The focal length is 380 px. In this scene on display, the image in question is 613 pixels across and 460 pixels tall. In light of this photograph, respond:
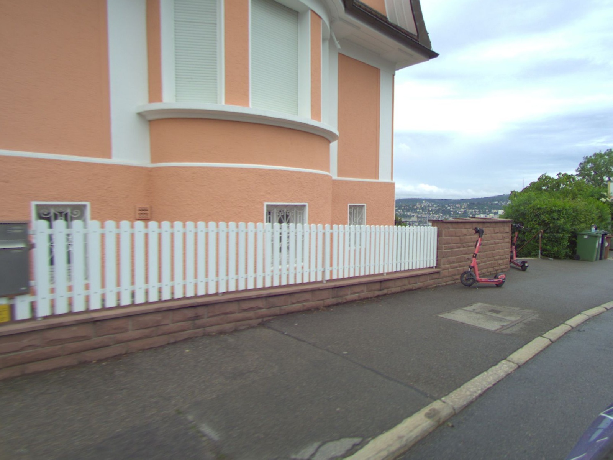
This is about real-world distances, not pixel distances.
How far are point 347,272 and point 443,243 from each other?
2936 mm

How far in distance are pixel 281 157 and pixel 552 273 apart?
8235mm

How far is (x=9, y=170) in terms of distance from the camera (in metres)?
4.54

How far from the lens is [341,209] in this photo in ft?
28.3

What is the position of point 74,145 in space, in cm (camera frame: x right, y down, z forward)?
(-307, -108, 504)

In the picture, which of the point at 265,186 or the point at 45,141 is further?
the point at 265,186

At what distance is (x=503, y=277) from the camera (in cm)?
823

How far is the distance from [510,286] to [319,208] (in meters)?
4.60

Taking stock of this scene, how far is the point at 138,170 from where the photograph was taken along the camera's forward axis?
219 inches

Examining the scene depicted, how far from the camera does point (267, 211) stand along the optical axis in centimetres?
594

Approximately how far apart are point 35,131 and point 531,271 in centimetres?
1115

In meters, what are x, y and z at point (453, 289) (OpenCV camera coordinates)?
(2.91, 1.14, 7.55)

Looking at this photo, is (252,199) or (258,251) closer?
(258,251)

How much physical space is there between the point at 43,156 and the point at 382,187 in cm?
712

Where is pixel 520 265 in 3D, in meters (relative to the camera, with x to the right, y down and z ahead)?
(6.34, 1.02, 11.25)

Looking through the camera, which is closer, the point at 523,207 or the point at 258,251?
the point at 258,251

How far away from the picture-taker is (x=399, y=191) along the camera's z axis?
32.1 feet

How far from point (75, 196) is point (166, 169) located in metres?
1.19

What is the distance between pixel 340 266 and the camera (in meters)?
5.88

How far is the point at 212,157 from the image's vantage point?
18.3ft

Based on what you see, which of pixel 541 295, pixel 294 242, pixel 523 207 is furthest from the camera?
pixel 523 207

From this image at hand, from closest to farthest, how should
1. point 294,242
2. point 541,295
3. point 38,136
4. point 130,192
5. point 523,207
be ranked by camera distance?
point 38,136 < point 130,192 < point 294,242 < point 541,295 < point 523,207

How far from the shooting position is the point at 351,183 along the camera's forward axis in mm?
8811
